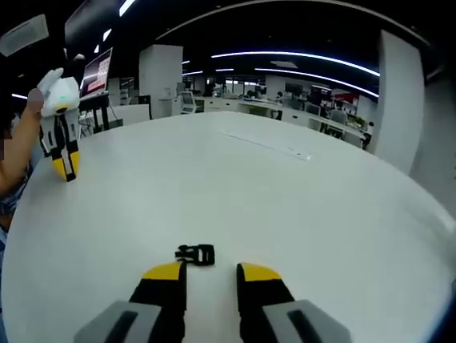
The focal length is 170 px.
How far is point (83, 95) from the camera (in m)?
0.659
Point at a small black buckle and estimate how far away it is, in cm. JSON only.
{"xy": [201, 256], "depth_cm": 13.3}
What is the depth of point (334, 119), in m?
2.853
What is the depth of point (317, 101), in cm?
332.4
